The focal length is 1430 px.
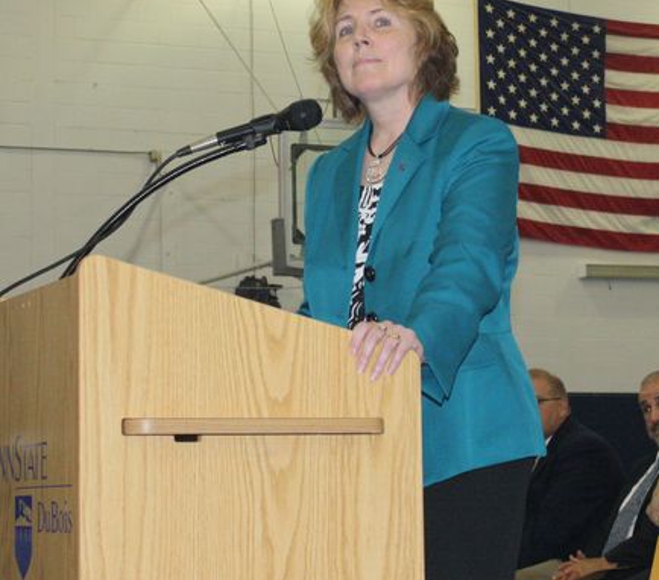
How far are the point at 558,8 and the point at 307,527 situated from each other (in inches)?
348

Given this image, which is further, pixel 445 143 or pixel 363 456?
pixel 445 143

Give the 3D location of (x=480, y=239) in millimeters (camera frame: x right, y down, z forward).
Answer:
(231, -78, 2183)

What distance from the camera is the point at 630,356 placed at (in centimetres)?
1024

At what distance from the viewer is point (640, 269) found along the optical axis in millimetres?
10266

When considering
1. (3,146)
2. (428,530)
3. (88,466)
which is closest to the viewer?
(88,466)

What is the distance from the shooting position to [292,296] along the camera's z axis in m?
9.46

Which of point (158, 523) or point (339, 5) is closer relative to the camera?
point (158, 523)

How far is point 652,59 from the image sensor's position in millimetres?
10379

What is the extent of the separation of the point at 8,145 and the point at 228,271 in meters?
1.60

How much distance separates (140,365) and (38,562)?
32 cm

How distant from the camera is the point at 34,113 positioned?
9139 millimetres

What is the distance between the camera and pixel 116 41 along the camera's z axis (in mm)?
9291

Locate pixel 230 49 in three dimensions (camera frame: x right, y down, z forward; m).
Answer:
(-0.66, -1.61, 9.56)

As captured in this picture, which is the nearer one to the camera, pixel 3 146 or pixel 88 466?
pixel 88 466

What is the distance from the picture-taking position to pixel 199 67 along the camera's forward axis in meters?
9.46

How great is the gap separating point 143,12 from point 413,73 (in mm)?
7202

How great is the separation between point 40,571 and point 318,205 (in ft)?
2.93

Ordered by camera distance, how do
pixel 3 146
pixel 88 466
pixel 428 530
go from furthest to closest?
pixel 3 146, pixel 428 530, pixel 88 466

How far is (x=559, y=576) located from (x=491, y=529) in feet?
13.4

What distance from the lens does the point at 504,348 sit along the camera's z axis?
2.25 m

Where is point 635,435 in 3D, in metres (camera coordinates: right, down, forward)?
(2.17, 1.03, 10.08)

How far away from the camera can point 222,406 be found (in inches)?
73.7
